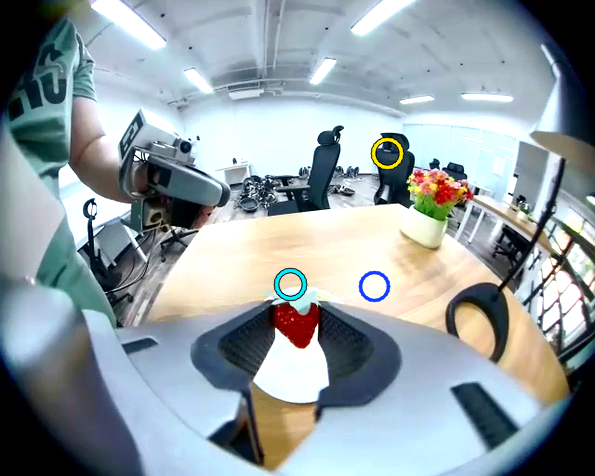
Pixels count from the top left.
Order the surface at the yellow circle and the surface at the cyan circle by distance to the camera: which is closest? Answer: surface at the cyan circle
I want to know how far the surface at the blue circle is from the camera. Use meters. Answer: 0.221
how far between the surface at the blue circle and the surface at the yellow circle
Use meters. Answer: 1.416
